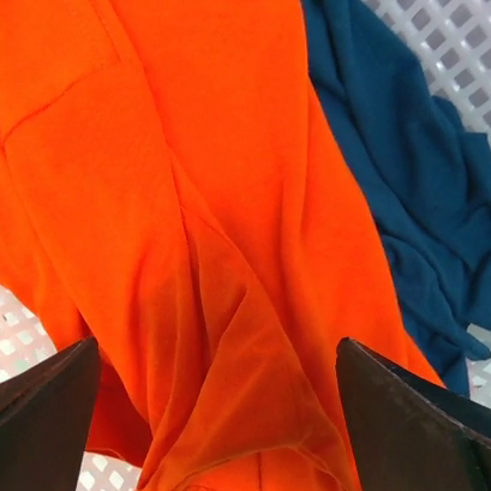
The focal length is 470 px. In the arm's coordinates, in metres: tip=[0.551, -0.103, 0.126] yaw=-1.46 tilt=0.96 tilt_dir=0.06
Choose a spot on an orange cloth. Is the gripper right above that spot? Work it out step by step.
Orange cloth: pixel (132, 162)
Where the gripper would land: (215, 351)
Error right in the picture ≈ -0.030 m
Error up in the picture ≈ 0.069 m
Picture right, in the arm's axes = (cos(yaw), sin(yaw)) = (cos(-1.46), sin(-1.46)) = (0.111, -0.994)
Picture up, in the arm's axes = (-sin(yaw), cos(yaw)) = (0.994, 0.111)
Move = error right * picture right + error up * picture up = -0.030 * (0.111, -0.994) + 0.069 * (0.994, 0.111) = (0.065, 0.037) m
New position = tip + move = (0.551, -0.103) + (0.065, 0.037) = (0.616, -0.066) m
Length of the move = sqrt(0.065^2 + 0.037^2) = 0.075 m
Lined up (within 0.02 m)? 0.075 >= 0.02, so no
